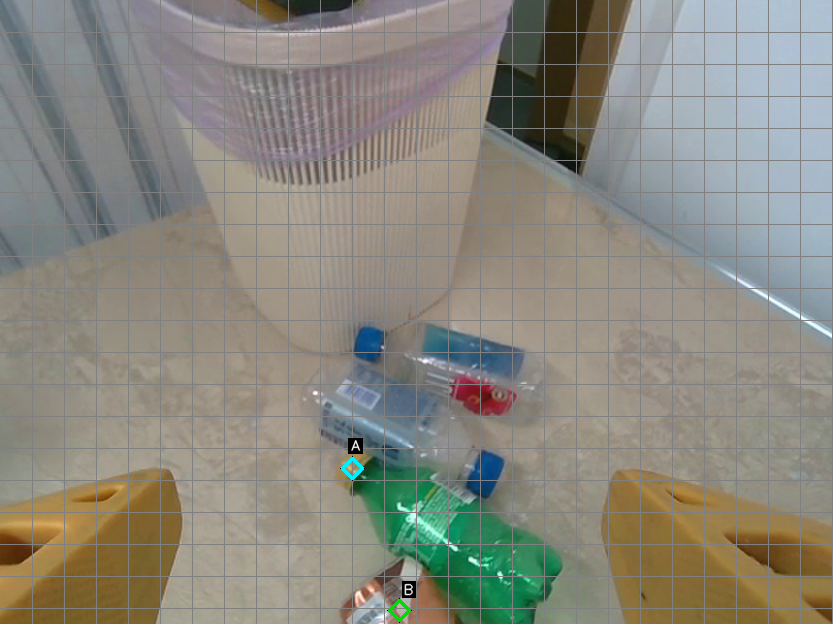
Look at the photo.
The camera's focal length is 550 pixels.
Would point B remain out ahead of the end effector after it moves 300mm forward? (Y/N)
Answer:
N.
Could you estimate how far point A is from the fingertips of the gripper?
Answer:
Approx. 307mm.
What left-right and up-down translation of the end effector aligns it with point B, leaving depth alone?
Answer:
5mm right, 224mm down.
